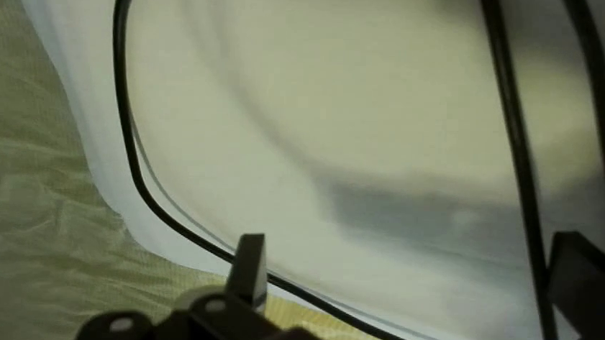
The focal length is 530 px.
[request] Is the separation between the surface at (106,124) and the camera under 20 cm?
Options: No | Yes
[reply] No
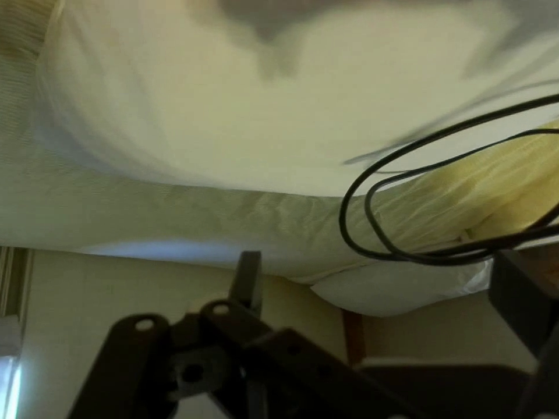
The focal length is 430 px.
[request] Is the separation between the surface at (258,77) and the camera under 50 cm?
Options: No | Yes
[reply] Yes
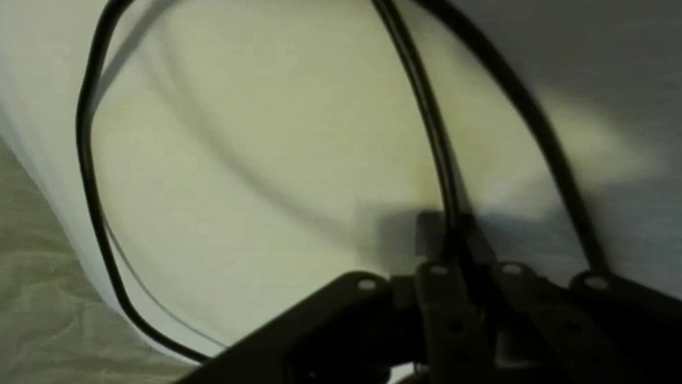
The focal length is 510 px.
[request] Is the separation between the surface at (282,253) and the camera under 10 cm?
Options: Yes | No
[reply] No
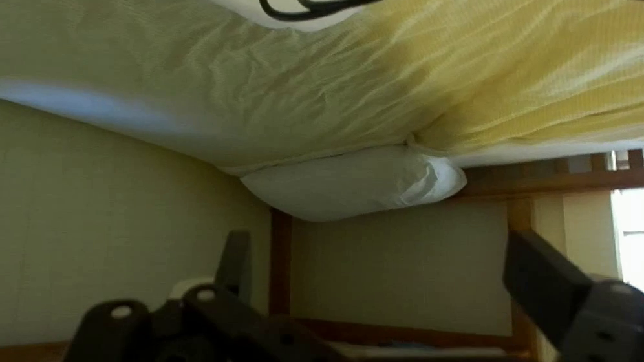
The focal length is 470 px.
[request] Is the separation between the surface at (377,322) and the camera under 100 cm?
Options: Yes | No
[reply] No
